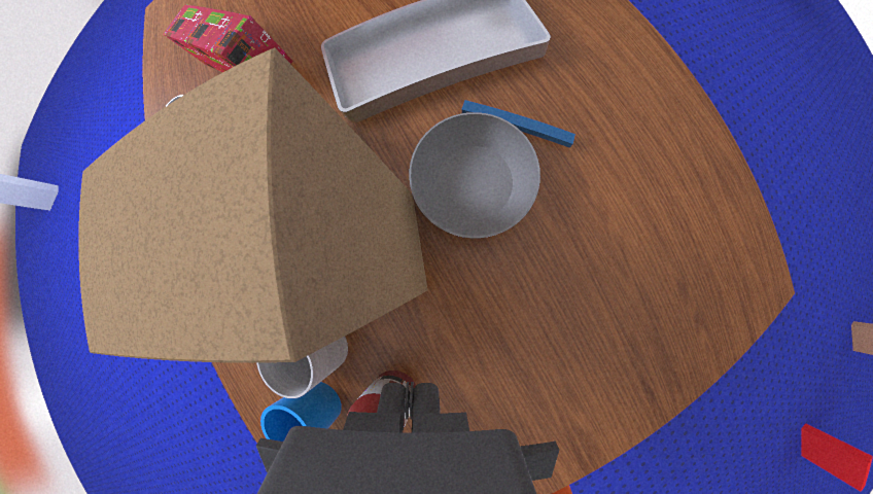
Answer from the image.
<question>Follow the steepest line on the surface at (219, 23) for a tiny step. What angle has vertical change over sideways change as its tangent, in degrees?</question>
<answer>About 0 deg</answer>
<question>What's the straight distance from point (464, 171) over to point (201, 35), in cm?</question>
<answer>About 32 cm</answer>
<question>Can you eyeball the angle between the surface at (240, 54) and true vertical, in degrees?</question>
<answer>About 0 deg</answer>
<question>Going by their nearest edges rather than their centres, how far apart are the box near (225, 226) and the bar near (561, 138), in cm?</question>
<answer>About 9 cm</answer>
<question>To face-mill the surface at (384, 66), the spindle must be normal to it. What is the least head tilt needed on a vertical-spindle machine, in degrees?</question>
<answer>About 0 deg</answer>
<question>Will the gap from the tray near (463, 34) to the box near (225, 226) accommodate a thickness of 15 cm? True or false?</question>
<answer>False</answer>
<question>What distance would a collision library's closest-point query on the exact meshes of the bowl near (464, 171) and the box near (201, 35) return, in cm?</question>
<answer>About 21 cm</answer>
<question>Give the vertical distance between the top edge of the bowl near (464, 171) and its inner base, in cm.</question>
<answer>About 3 cm</answer>
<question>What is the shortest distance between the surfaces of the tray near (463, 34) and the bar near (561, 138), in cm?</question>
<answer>About 3 cm</answer>
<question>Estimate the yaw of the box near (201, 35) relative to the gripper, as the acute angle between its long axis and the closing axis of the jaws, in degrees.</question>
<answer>About 32 deg</answer>
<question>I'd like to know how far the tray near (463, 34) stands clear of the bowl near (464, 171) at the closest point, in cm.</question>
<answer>About 5 cm</answer>
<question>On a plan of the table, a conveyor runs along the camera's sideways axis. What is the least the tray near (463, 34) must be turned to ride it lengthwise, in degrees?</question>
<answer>About 20 deg</answer>
